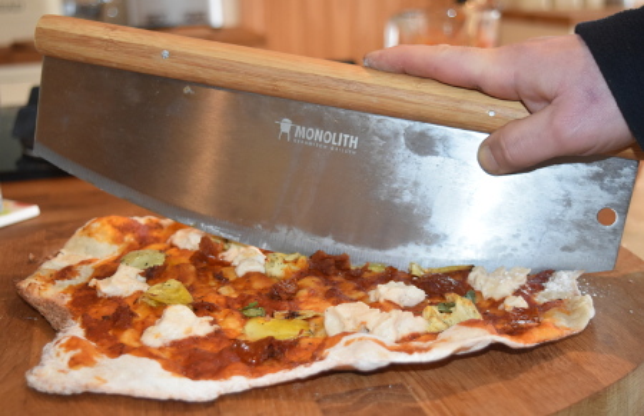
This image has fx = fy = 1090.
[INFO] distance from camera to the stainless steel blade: 0.649 m
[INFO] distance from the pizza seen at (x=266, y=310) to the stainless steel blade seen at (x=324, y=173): 0.099 m
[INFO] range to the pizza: 0.596 m
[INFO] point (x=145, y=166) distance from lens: 0.660 m
